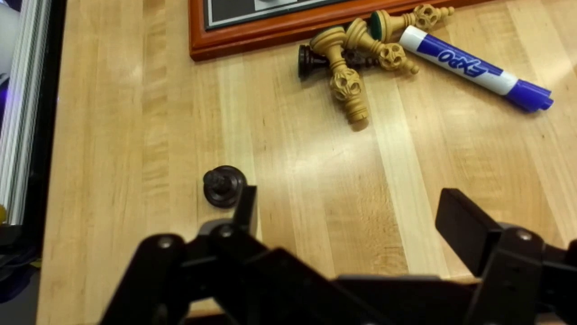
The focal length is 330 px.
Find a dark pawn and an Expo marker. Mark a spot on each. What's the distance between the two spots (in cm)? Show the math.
Dark pawn: pixel (223, 186), depth ~ 26.2 cm
Expo marker: pixel (464, 63), depth ~ 25.9 cm
Difference across the image ~ 21.2 cm
Depth difference = 26.2 - 25.9 = 0.3 cm
Straight-line distance = sqrt(difference across the image**2 + depth difference**2) = sqrt(21.2**2 + 0.3**2) = 21.2 cm
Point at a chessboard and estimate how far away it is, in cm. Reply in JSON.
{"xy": [253, 36], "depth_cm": 30.3}
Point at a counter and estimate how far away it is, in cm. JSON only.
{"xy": [112, 157], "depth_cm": 31.2}
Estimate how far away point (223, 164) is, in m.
0.29
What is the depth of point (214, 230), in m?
0.11
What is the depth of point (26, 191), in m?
0.44
